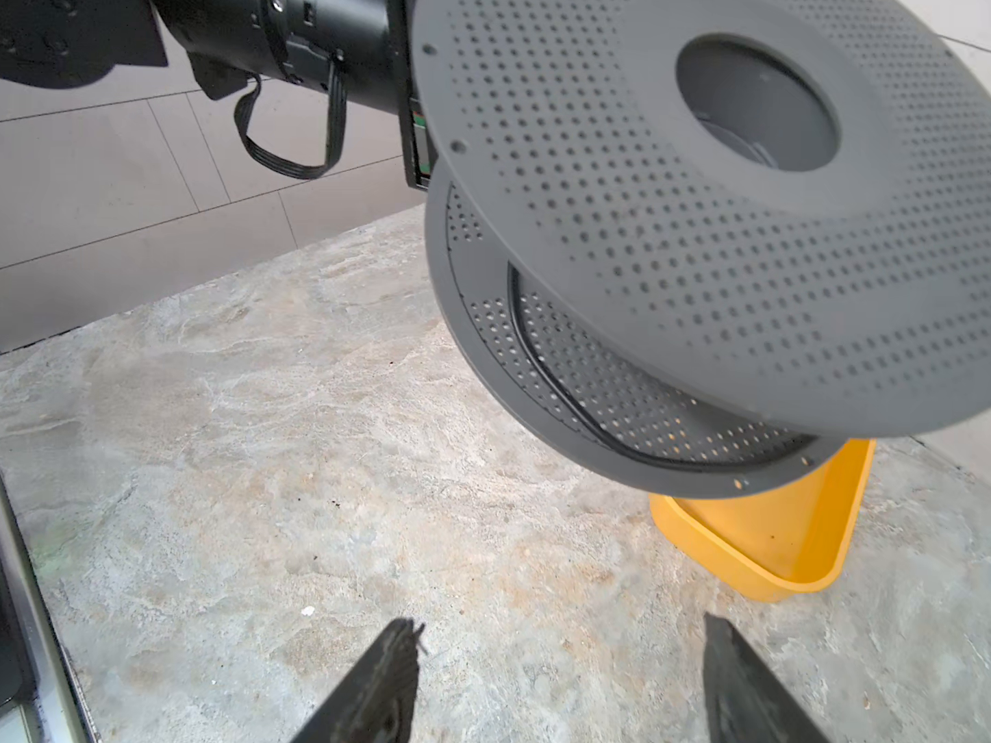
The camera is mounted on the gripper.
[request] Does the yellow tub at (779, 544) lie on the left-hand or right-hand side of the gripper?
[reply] Right.
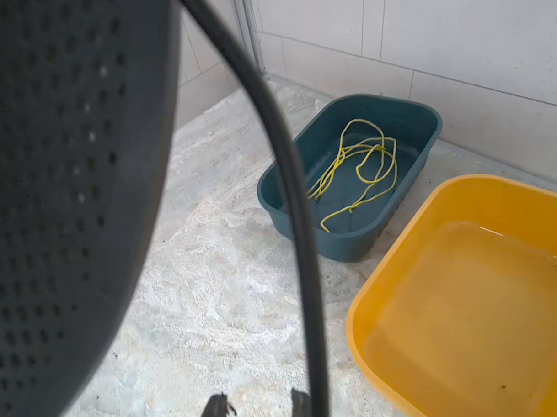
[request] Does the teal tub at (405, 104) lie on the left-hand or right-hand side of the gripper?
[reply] Right.
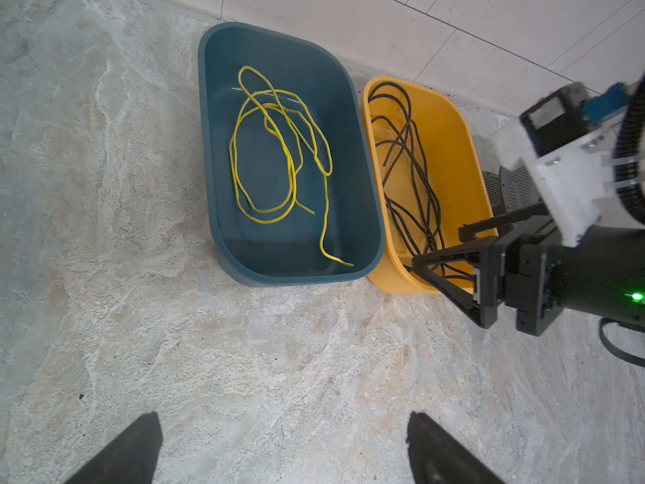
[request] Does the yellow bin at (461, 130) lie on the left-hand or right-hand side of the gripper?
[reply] Right.
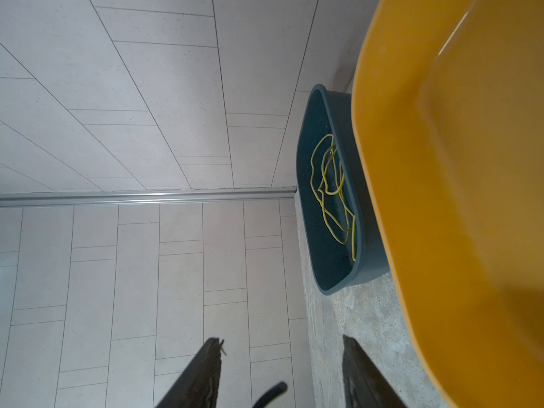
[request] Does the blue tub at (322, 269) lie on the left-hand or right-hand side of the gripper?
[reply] Right.
